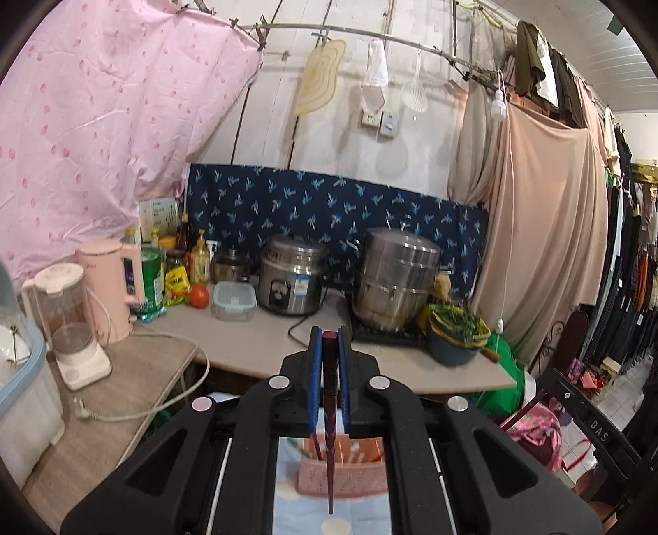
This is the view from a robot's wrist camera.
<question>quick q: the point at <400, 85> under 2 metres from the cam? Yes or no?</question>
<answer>Yes</answer>
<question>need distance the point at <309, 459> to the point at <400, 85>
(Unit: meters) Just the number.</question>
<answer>1.454</answer>
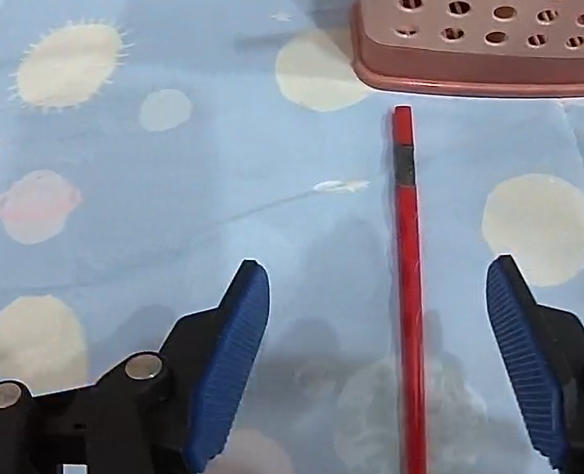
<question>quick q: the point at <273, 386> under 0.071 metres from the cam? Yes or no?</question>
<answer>No</answer>
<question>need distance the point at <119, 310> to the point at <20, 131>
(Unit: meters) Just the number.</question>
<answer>0.107</answer>
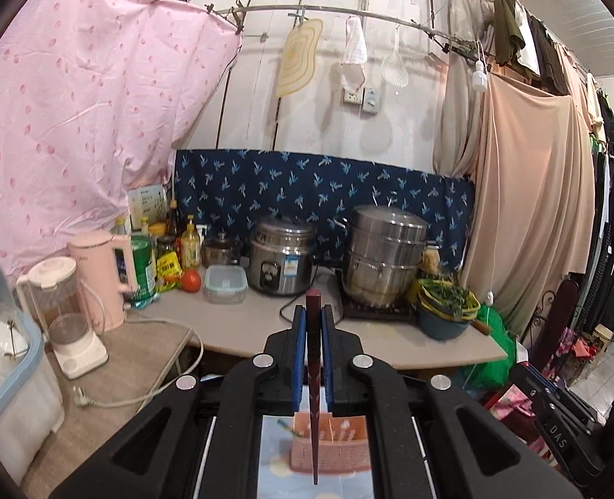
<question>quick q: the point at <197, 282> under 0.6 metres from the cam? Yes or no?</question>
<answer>No</answer>
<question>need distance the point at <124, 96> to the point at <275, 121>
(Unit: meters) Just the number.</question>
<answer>0.705</answer>
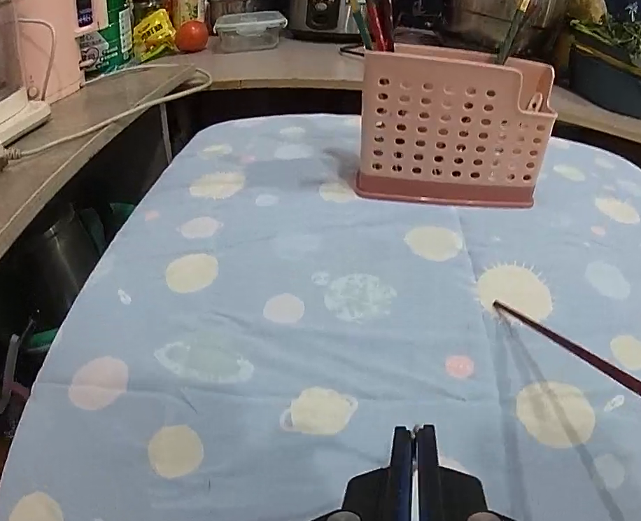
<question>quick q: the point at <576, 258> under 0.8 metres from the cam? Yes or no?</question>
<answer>Yes</answer>
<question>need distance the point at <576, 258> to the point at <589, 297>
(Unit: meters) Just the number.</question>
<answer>0.051</answer>
